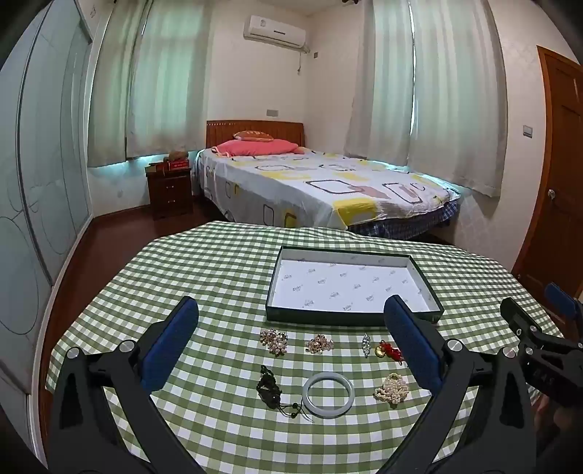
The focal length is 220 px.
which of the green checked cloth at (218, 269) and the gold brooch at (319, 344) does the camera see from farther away the green checked cloth
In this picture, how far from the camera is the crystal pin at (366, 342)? 0.318 meters
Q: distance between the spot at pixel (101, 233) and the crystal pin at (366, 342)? 2.404 meters
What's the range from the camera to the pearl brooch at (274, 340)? 0.319 meters
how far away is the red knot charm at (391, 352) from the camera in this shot 0.294 meters
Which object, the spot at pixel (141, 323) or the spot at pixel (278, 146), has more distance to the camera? the spot at pixel (278, 146)
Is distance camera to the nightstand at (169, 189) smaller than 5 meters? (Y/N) Y
